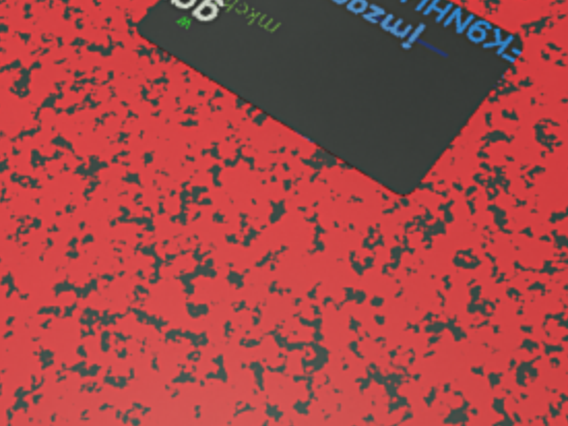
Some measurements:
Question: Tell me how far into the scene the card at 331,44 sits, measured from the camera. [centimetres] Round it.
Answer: 25 cm

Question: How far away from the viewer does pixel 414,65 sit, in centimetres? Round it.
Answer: 24 cm

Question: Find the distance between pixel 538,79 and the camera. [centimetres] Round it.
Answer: 24 cm

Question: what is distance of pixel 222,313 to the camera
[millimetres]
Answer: 218 mm

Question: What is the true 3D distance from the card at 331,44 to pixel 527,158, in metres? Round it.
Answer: 0.06 m

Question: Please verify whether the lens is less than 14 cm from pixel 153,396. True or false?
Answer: false

